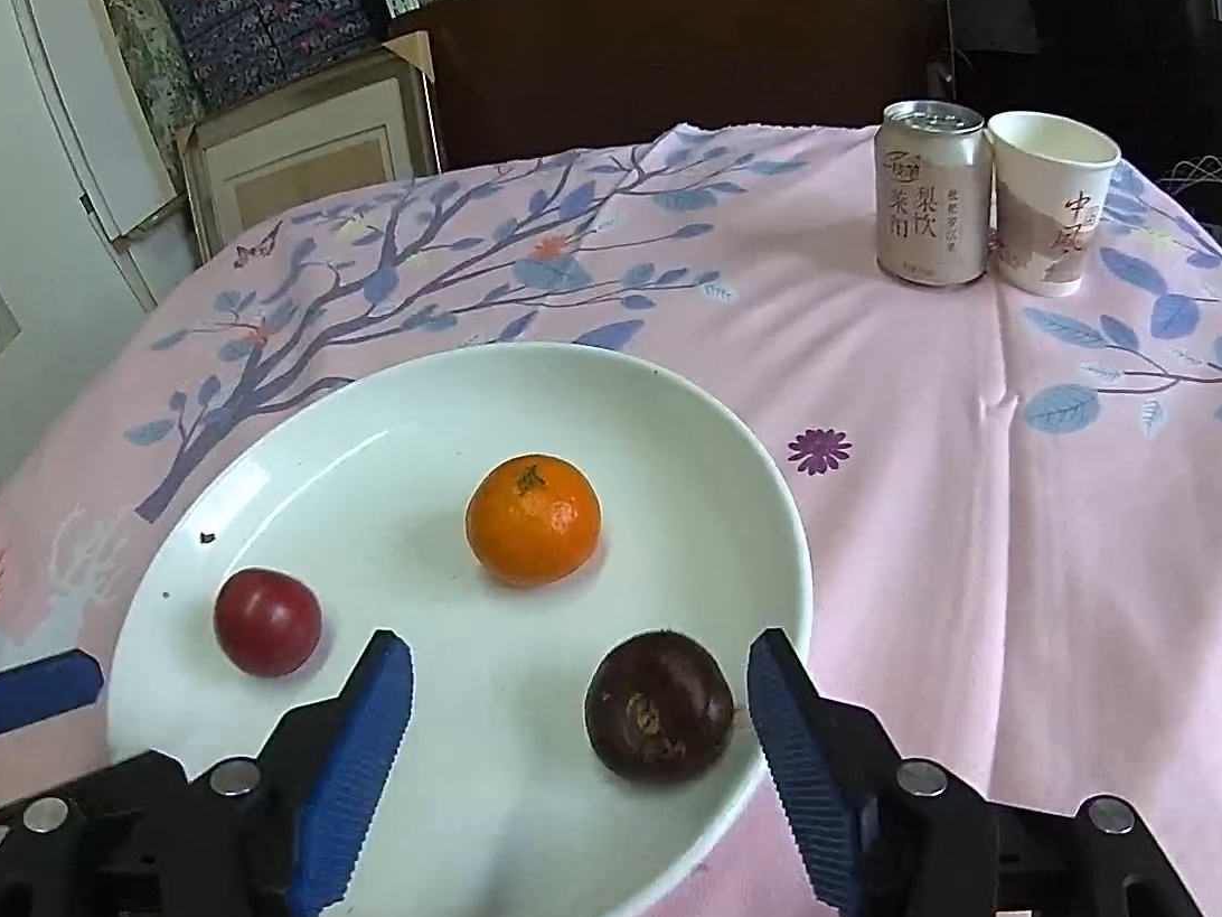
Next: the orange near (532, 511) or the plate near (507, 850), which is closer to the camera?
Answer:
the plate
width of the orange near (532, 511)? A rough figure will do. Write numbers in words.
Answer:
five centimetres
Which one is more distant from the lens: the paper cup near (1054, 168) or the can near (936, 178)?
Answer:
the can
